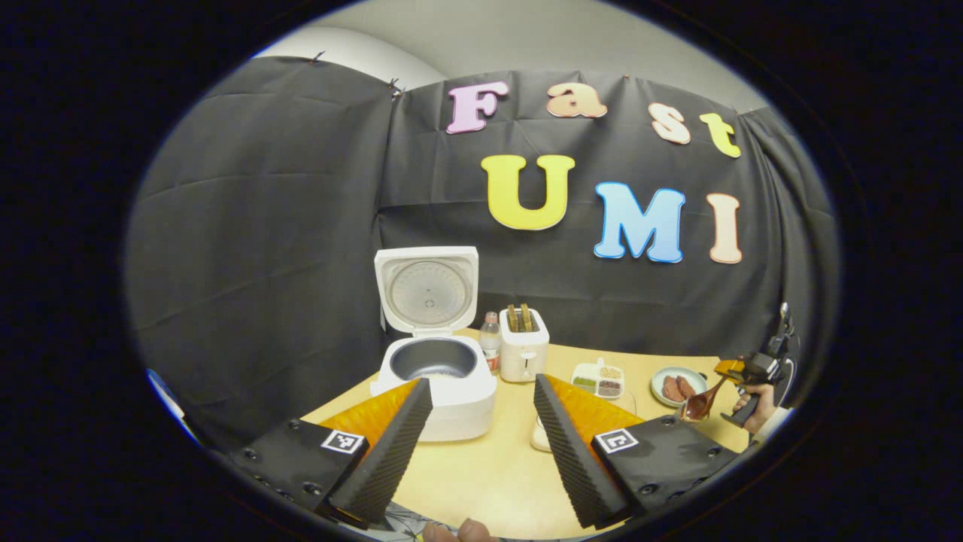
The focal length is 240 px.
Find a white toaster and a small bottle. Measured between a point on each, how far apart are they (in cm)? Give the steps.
White toaster: pixel (524, 348), depth ≈ 63.2 cm
Small bottle: pixel (490, 342), depth ≈ 68.1 cm
Gap across the image ≈ 9.1 cm
Depth gap = 68.1 − 63.2 = 4.9 cm
Total distance = √(gap across the image² + depth gap²) = √(9.1² + 4.9²) = 10.3 cm
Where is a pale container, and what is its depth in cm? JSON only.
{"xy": [539, 435], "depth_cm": 41.0}
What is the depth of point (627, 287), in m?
0.820
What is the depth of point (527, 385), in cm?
65.6
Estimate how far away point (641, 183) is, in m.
0.708
